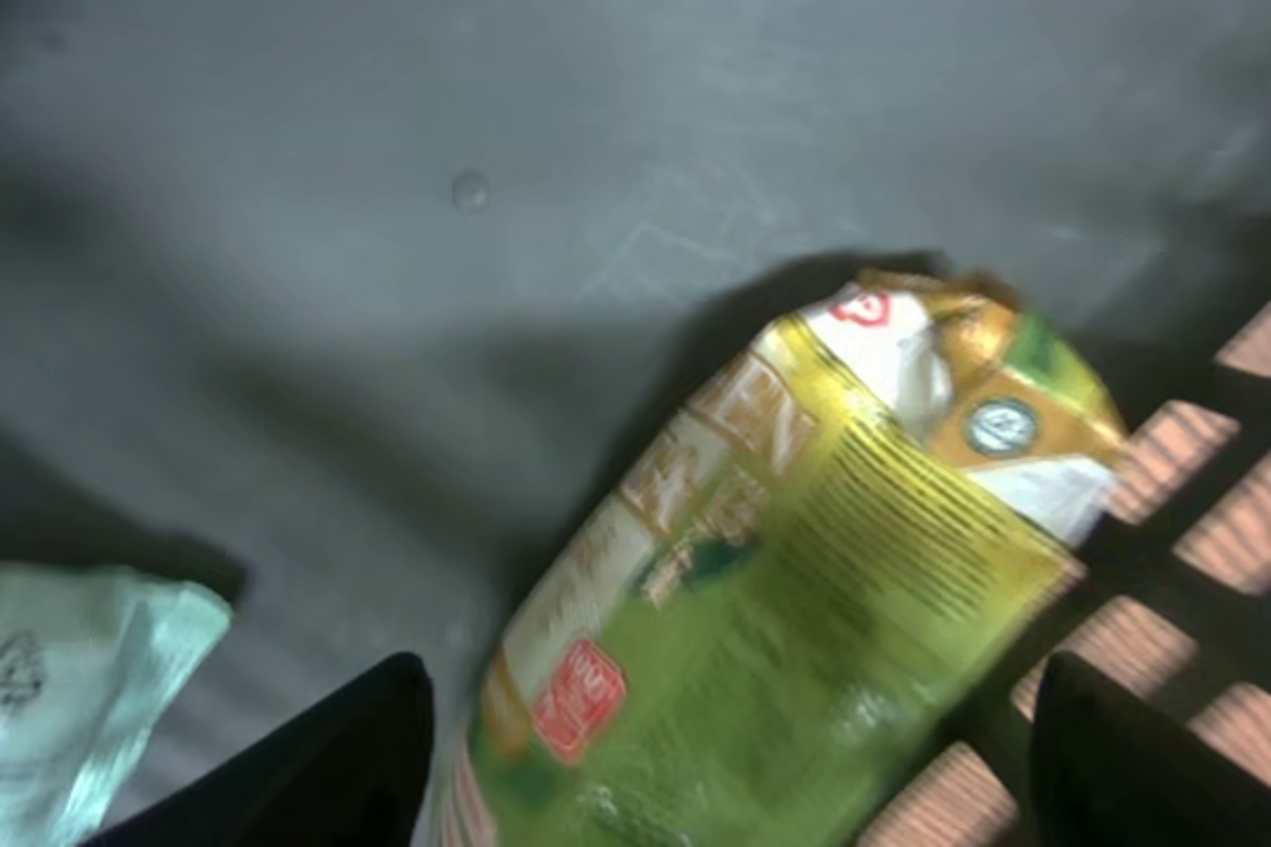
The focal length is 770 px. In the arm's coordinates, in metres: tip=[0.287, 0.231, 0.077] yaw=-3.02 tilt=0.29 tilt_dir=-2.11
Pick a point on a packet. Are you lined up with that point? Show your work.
Packet: at (787, 596)
Spot straight below the gripper: (688, 619)
Error right in the image ≈ 0.015 m
Error up in the image ≈ 0.003 m
Image right, in the arm's axes = (cos(yaw), sin(yaw)) = (cos(-3.02), sin(-3.02)) = (-0.993, -0.121)
Image up, in the arm's axes = (-sin(yaw), cos(yaw)) = (0.121, -0.993)
Move = error right × image right + error up × image up = 0.015 × (-0.993, -0.121) + 0.003 × (0.121, -0.993) = (-0.015, -0.005) m
New position = tip + move = (0.287, 0.231) + (-0.015, -0.005) = (0.272, 0.226) m
Distance to move = √((-0.015)² + (-0.005)²) = 0.016 m
Lined up (within 0.02 m)? 0.016 < 0.02, so yes
